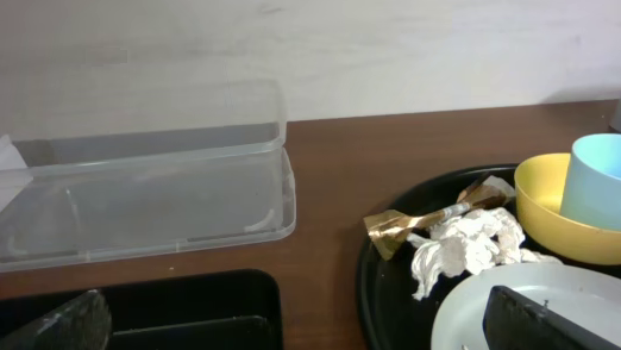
**Question:** Would the plate at [613, 307] be cut away before the middle if you cropped the photo bit by bit from its right side?
**Answer:** Yes.

**Question:** In a per-half count of items, which half's total, right or left, does the plate at [613, 307] not add to?
**Answer:** Left.

